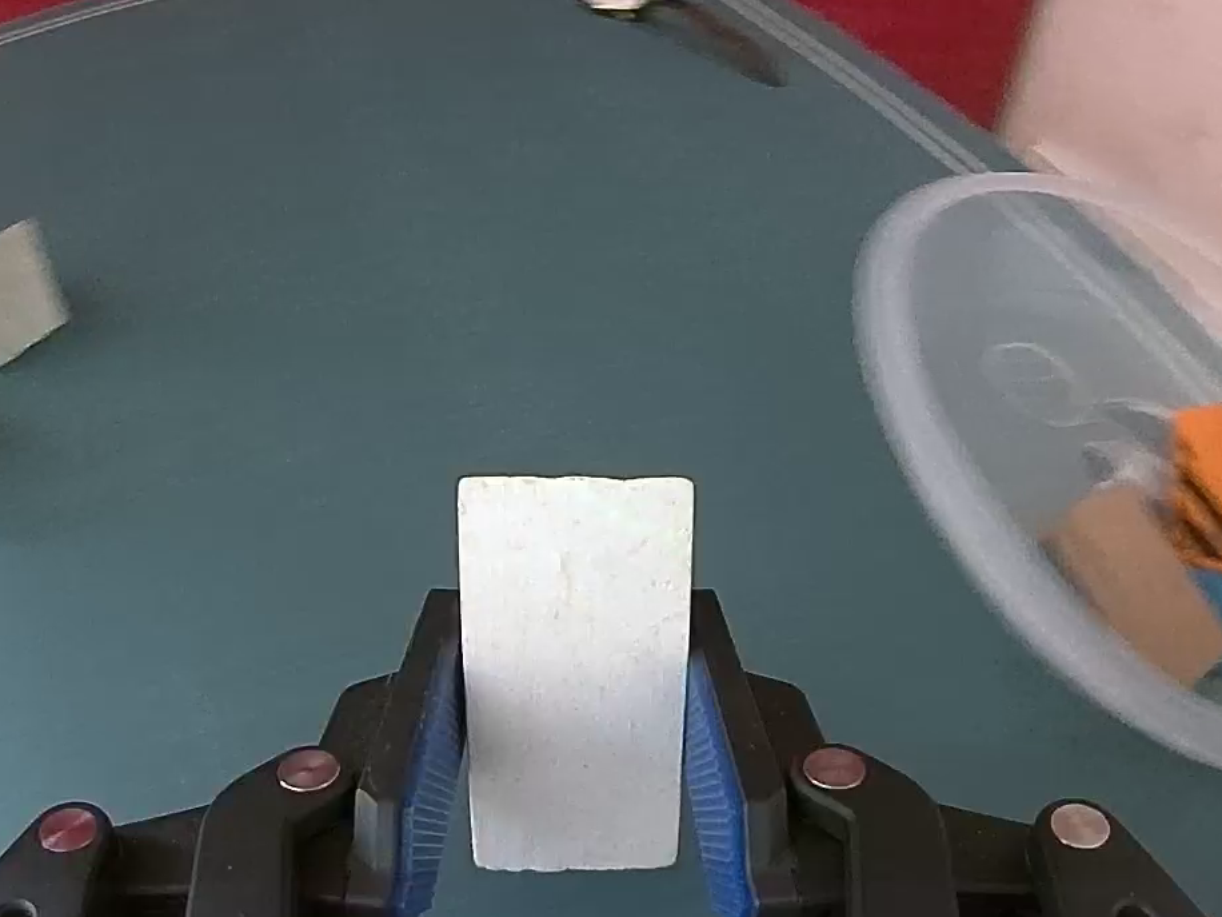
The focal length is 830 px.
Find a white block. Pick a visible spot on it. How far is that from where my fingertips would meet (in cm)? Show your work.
Where the fingertips would meet: at (578, 614), depth: about 13.1 cm
White block: at (571, 571), depth: about 10.2 cm
Forward = object depth - fingertip depth = 10.2 - 13.1 = -2.9 cm
Right of the fingertips: about -0.1 cm
Down from the fingertips: about -1.3 cm
Straight-line distance = sqrt(forward^2 + right^2 + down^2) = sqrt((-2.9)^2 + (-0.1)^2 + (-1.3)^2) = 3.2 cm
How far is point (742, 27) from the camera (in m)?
0.410
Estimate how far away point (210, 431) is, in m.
0.201
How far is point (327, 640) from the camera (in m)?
0.166
